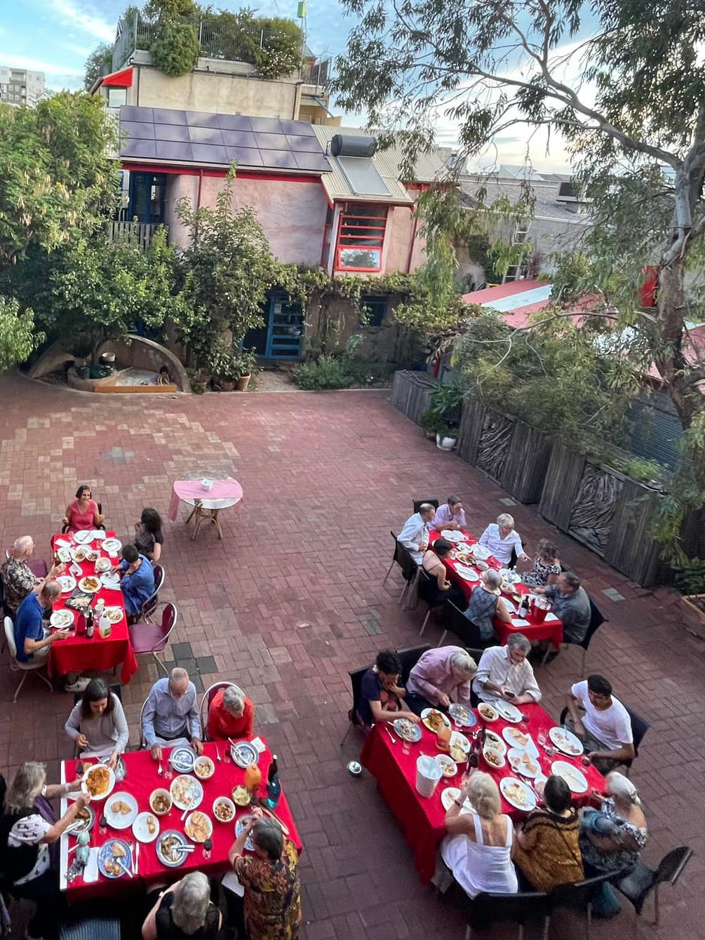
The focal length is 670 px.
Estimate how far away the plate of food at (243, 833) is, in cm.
452.7
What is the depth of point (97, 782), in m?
4.691
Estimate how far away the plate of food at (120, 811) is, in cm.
453.9
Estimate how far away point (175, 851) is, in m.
4.328
